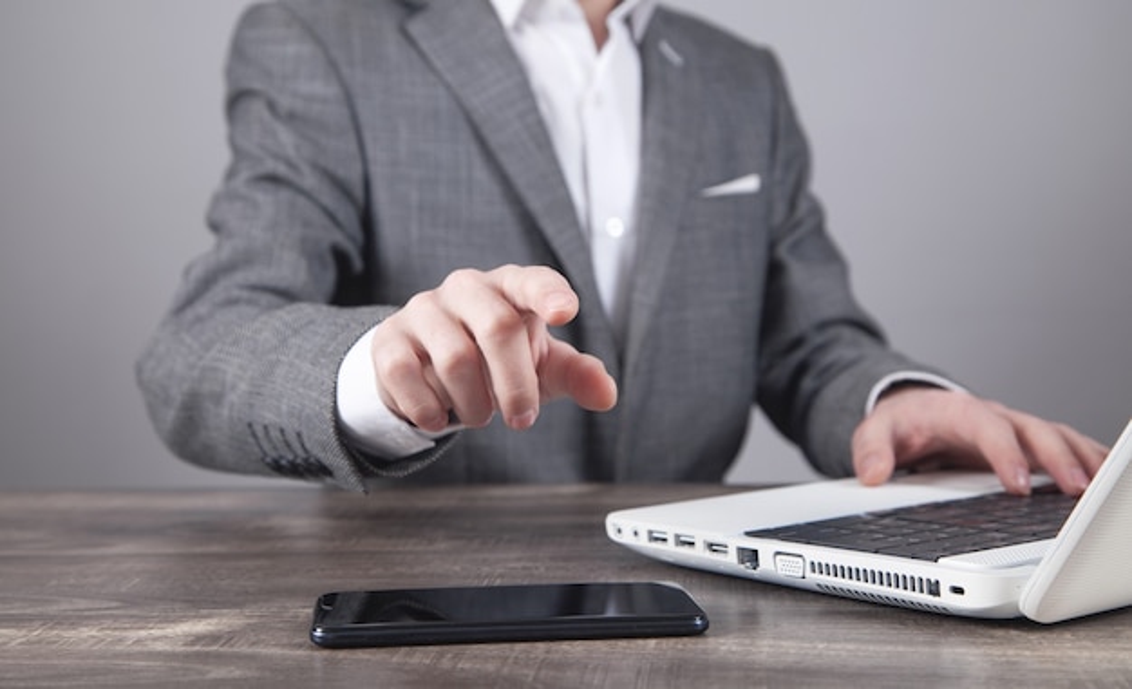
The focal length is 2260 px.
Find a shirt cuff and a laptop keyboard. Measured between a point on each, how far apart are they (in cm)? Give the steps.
Shirt cuff: at (373, 411), depth ≈ 105.1 cm
Laptop keyboard: at (939, 525), depth ≈ 95.7 cm
Difference in the image plane ≈ 25.1 cm
Depth difference = 105.1 - 95.7 = 9.4 cm
Distance = √(difference in the image plane² + depth difference²) = √(25.1² + 9.4²) = 26.8 cm
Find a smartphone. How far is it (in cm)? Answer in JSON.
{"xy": [503, 615], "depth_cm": 85.9}
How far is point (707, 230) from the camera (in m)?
1.547
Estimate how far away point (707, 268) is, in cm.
155.0
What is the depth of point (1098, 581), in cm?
84.8
